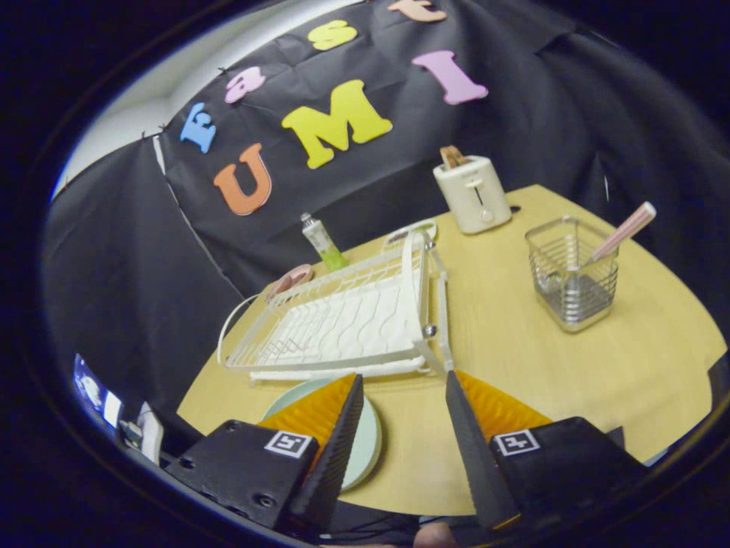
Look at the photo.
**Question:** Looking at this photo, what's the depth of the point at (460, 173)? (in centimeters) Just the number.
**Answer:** 42.9

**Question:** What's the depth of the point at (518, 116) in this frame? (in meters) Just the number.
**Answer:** 0.519

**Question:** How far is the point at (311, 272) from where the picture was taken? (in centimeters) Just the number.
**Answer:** 81.5

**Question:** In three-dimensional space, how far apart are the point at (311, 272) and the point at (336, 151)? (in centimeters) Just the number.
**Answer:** 49.1

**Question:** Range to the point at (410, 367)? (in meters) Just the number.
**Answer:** 0.220

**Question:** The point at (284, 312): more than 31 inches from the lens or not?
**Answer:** No

